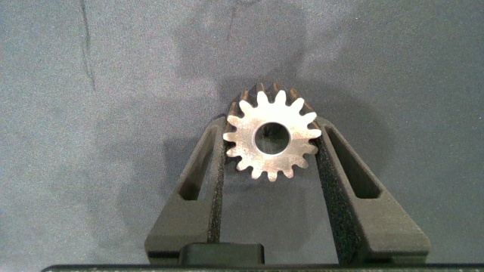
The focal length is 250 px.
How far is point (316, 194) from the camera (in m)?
0.143
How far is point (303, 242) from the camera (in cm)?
15.7
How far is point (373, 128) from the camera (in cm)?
12.7
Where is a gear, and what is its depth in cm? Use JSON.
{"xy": [269, 116], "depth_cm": 9.9}
